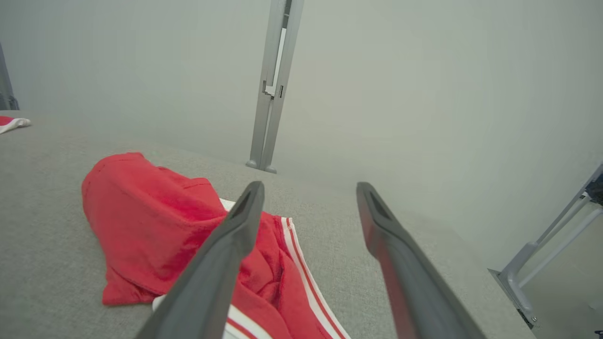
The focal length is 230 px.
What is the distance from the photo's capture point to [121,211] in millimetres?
215

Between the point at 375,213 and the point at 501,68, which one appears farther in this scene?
the point at 501,68

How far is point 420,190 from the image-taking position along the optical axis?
0.749 m

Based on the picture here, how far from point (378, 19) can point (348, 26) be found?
0.075 meters

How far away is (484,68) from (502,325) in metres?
0.596

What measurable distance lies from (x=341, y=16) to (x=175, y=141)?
643 mm

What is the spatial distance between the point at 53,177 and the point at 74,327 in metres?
0.236

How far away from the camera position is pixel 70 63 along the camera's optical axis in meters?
0.731

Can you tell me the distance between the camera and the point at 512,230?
2.506ft

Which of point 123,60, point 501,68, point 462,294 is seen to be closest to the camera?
point 462,294

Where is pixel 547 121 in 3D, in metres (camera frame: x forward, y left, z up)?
(0.615, -0.681, 0.130)

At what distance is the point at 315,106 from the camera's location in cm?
68.6

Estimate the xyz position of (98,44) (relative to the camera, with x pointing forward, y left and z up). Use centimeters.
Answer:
(69.5, 63.1, 38.7)

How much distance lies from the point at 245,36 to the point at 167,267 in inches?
24.68

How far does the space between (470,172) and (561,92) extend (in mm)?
299

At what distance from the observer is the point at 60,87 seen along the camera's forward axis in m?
0.771

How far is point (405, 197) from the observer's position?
766 millimetres

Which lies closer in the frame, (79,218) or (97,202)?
(97,202)

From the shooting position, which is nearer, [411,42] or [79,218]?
[79,218]

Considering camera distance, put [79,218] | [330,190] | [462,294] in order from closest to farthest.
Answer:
1. [79,218]
2. [462,294]
3. [330,190]

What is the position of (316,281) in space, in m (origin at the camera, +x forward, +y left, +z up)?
(0.265, -0.018, -0.129)

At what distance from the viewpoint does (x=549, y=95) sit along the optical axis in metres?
0.589

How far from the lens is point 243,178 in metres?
0.424
